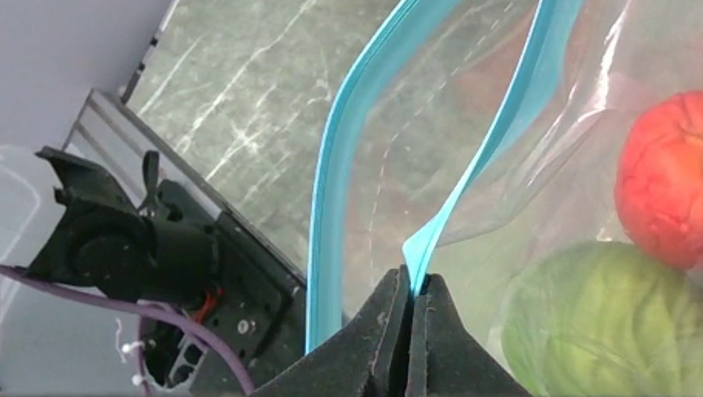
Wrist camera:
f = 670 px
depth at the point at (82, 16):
71 centimeters
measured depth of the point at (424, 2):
17 centimeters
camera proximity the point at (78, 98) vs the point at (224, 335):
the point at (224, 335)
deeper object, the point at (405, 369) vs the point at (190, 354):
the point at (190, 354)
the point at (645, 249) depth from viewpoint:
23 centimeters
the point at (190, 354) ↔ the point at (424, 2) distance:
43 centimeters
